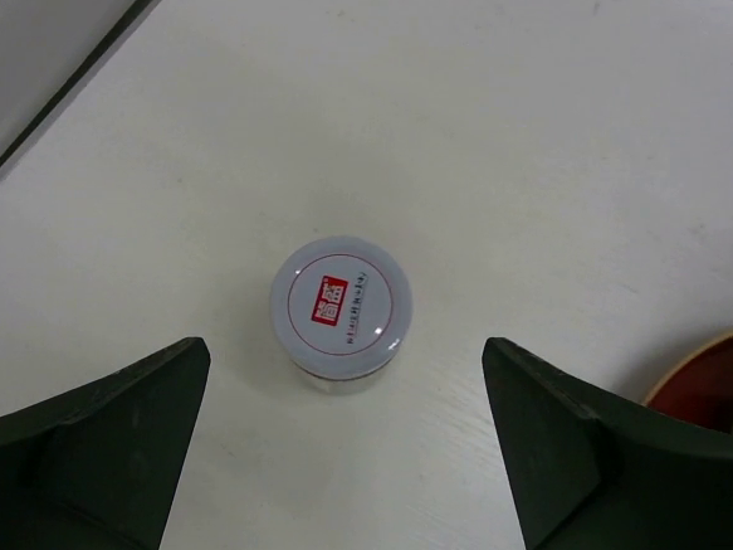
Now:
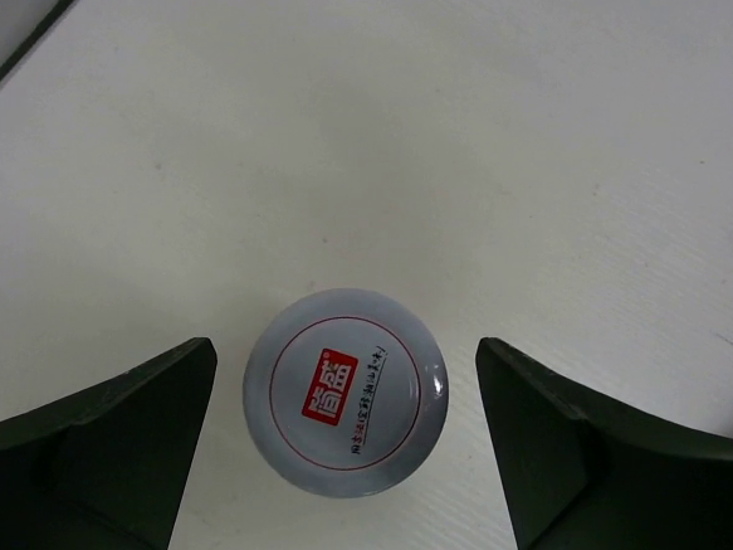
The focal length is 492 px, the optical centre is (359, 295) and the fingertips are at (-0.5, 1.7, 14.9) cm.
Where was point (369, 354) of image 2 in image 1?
[356, 278]
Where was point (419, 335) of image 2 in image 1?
[389, 265]
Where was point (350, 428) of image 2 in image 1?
[345, 327]
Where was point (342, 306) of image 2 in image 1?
[335, 247]
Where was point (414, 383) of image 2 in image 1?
[387, 295]
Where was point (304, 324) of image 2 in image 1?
[309, 260]
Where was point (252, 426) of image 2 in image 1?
[276, 332]
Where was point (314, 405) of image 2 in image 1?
[319, 313]
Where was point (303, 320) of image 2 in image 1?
[308, 257]
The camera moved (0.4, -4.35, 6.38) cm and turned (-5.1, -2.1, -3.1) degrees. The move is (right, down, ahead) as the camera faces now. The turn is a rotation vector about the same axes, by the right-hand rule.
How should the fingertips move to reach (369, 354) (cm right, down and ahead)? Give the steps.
Match in image 1: (356, 278)
Lens distortion: small
With the camera's turn undone = (356, 278) rotated by (5.1, 2.1, 3.1) degrees = (376, 234)
Parallax in y = 234 − 354 = -120 px
Pixels from centre = 234 − 295 = -61 px
Depth = (focal length × move down − pixels from centre × move ahead) ÷ parallax = (492 × (-4.35) − (-61) × 6.38) ÷ (-120) = (-2140.2 − (-389.18)) ÷ (-120) = -1751.02 ÷ (-120) = 14.6 cm
Right of the camera = (x − centre x) × depth ÷ focal length = (369 − 359) × 14.6 ÷ 492 = 0.3 cm
Down from the camera = (y − centre y) × depth ÷ focal length = (354 − 295) × 14.6 ÷ 492 = 1.8 cm
From the fingertips = (right, down, depth) − fingertips = (0.3, 1.8, 14.6) − (-0.5, 1.7, 14.9) = (0.8, 0.1, -0.3) cm
Between the fingers? yes
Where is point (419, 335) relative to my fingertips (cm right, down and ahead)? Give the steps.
Match in image 1: (389, 265)
Lens distortion: small
With the camera's turn undone = (389, 265) rotated by (5.1, 2.1, 3.1) degrees = (410, 223)
Parallax in y = 223 − 335 = -112 px
Pixels from centre = 223 − 295 = -72 px
Depth = (focal length × move down − pixels from centre × move ahead) ÷ parallax = (492 × (-4.35) − (-72) × 6.38) ÷ (-112) = (-2140.2 − (-459.36)) ÷ (-112) = -1680.84 ÷ (-112) = 15.0 cm
Right of the camera = (x − centre x) × depth ÷ focal length = (419 − 359) × 15.0 ÷ 492 = 1.8 cm
Down from the camera = (y − centre y) × depth ÷ focal length = (335 − 295) × 15.0 ÷ 492 = 1.2 cm
From the fingertips = (right, down, depth) − fingertips = (1.8, 1.2, 15.0) − (-0.5, 1.7, 14.9) = (2.3, -0.5, 0.1) cm
Between the fingers? maybe
